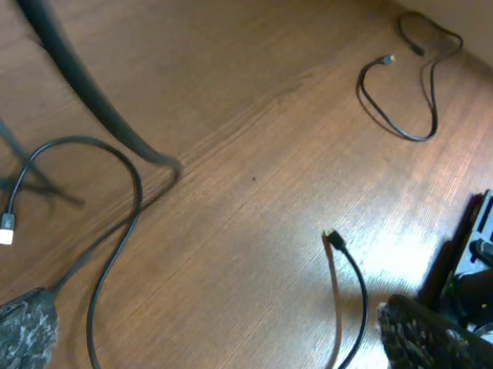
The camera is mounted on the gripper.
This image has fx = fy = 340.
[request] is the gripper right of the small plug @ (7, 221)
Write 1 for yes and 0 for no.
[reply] 1
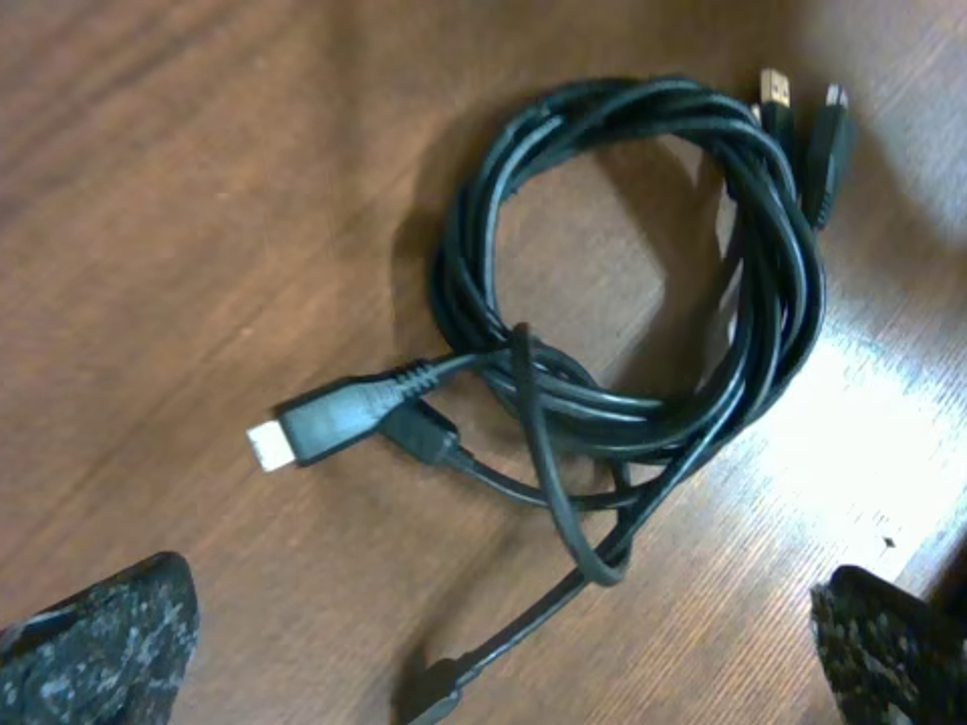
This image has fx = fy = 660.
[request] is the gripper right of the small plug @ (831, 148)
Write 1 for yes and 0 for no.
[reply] 0
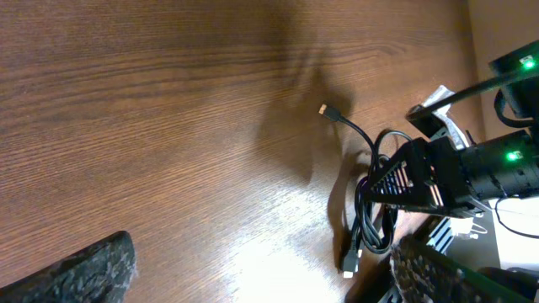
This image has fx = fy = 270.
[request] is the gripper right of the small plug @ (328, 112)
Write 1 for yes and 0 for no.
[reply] 0
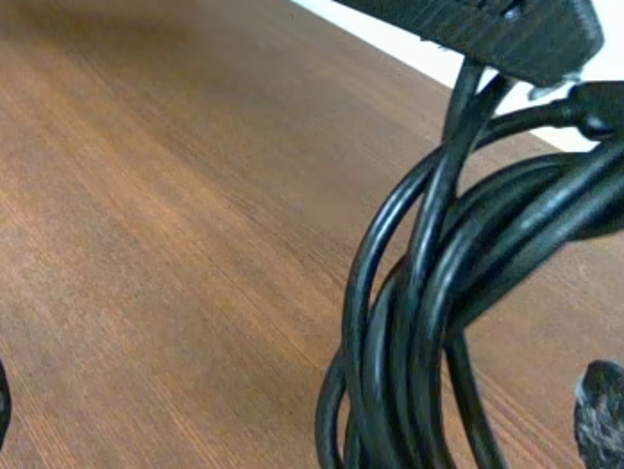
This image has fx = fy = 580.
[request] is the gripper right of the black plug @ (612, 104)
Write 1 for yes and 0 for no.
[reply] 0
